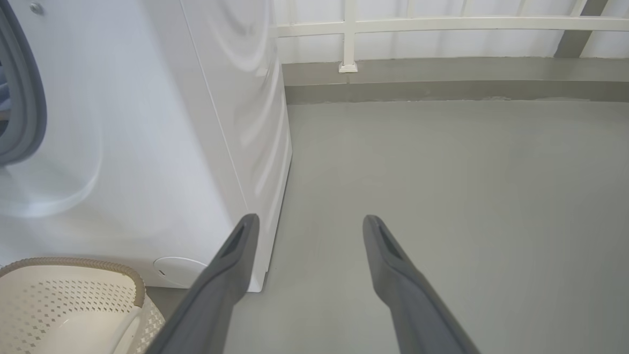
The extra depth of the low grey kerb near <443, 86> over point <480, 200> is 38 centimetres.
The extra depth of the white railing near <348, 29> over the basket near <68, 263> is 65 centimetres.
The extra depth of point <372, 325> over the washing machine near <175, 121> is 18 centimetres.
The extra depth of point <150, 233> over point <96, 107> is 11 centimetres.
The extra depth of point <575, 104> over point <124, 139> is 70 centimetres.
